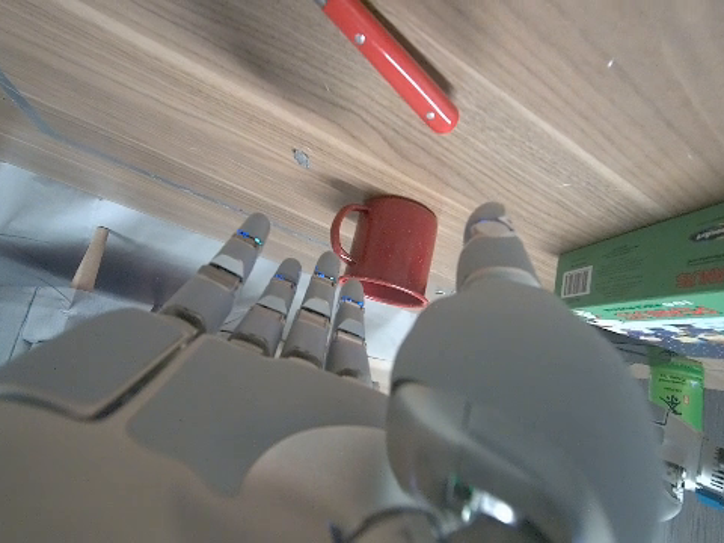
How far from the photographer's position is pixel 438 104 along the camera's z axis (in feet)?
0.590

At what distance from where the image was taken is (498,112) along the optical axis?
195mm

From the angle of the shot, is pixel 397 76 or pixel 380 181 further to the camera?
pixel 380 181

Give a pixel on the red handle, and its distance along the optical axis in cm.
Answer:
(389, 64), 16.7 cm

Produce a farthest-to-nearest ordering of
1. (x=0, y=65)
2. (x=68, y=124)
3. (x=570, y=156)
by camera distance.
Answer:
(x=68, y=124), (x=0, y=65), (x=570, y=156)

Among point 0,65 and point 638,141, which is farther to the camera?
point 0,65

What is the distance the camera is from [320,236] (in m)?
0.489

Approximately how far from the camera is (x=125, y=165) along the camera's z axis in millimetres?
432

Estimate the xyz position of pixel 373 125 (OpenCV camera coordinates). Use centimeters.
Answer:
(0.8, -9.3, 23.5)

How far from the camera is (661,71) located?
0.152m

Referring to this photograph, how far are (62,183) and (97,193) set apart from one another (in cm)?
6.1

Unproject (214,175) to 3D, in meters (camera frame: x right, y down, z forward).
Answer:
(-0.170, -0.102, 0.387)

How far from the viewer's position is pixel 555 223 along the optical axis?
0.287 m

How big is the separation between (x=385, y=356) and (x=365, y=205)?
1.902 feet

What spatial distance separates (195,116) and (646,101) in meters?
0.305

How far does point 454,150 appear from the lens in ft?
0.769

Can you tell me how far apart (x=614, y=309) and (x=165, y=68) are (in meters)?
0.381

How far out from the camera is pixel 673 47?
5.58 inches
